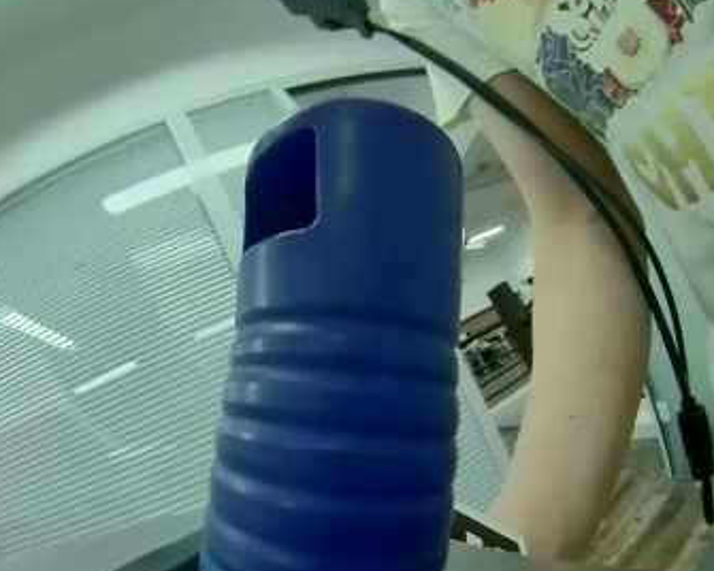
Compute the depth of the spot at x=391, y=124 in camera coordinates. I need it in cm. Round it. 8 centimetres
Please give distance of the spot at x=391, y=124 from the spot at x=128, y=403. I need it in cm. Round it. 102 centimetres
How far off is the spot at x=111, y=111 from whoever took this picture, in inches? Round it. 47 inches
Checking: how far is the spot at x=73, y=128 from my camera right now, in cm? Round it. 113 centimetres
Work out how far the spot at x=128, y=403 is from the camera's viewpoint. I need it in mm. 744 millimetres
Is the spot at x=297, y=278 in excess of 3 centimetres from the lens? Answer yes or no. Yes
